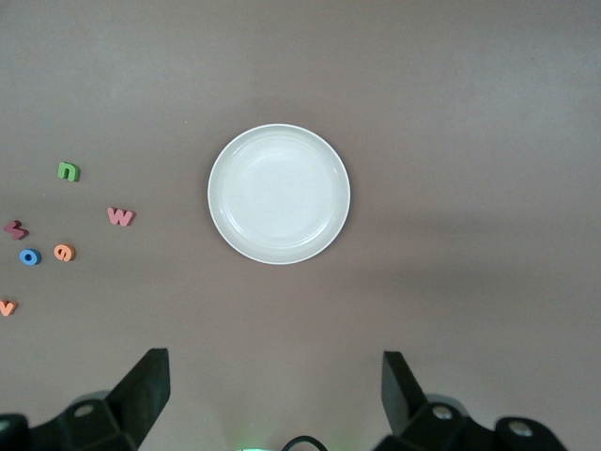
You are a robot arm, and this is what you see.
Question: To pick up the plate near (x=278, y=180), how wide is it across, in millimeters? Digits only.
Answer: 198

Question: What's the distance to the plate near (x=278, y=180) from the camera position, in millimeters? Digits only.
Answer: 520

